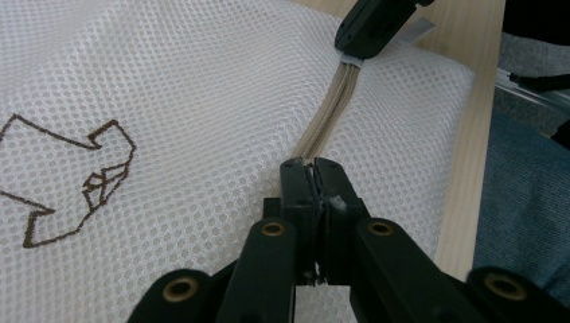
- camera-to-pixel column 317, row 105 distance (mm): 161
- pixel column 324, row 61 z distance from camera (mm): 174
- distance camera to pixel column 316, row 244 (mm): 81
